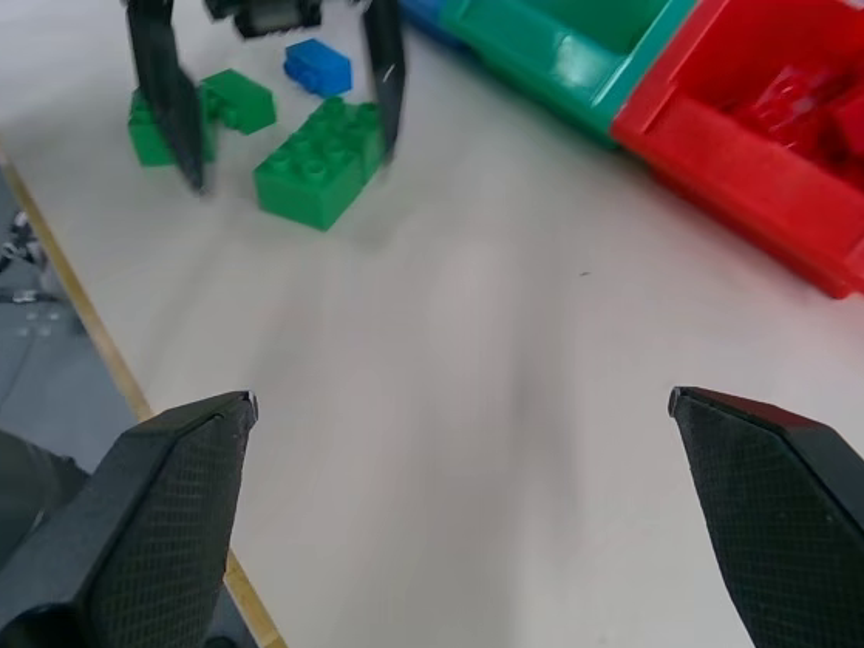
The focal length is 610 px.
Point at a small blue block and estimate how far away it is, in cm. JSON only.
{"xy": [319, 65], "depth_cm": 29.8}
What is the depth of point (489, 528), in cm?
16.7
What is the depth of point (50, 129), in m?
0.275
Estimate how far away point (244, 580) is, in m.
0.158
